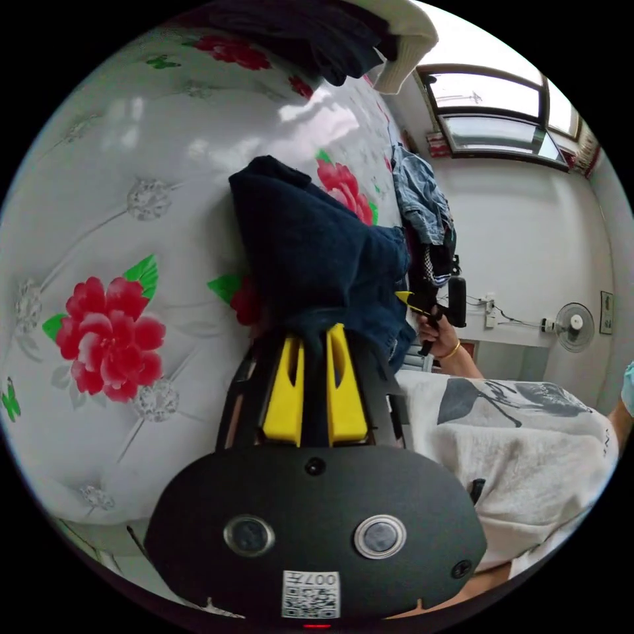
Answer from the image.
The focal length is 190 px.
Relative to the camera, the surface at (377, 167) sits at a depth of 434 mm.
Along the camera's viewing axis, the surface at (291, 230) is 125 mm out.
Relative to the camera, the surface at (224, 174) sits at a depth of 122 mm.
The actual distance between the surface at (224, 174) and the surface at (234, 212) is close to 41 mm.
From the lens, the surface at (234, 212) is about 137 mm away.
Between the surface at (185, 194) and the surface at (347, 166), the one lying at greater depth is the surface at (347, 166).
